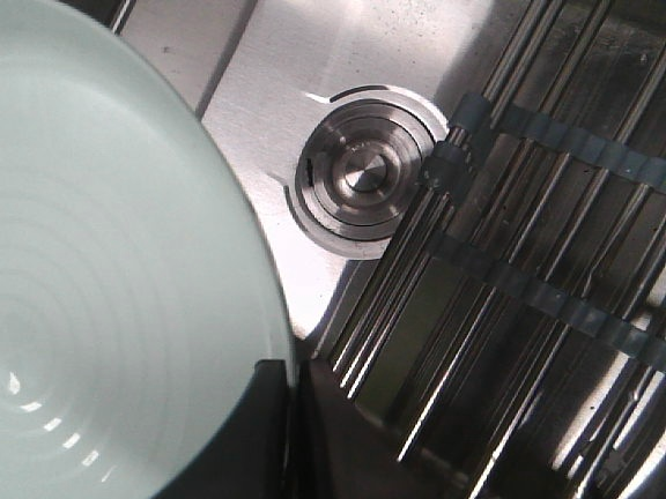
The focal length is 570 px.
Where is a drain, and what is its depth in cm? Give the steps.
Position in the image: (354, 190)
Edges: (325, 247), (390, 102)
Size in the image = sqrt((390 - 325)**2 + (247 - 102)**2) = 159 px
Physical size ~ 13.1 cm
Distance = focal length * physical size / size in the image = 570 * 13.1 / 159 = 47.0 cm
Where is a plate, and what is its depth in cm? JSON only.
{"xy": [104, 300], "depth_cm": 14.7}
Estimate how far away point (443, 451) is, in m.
0.441
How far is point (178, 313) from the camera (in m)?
0.141
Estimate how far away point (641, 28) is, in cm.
38.0
